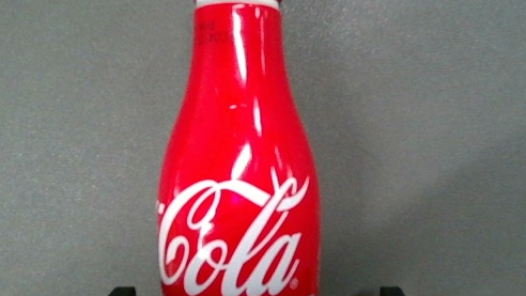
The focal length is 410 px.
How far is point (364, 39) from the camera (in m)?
0.154
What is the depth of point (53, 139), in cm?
16.1
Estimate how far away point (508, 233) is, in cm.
15.8
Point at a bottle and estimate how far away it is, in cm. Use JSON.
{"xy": [238, 205], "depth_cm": 11.0}
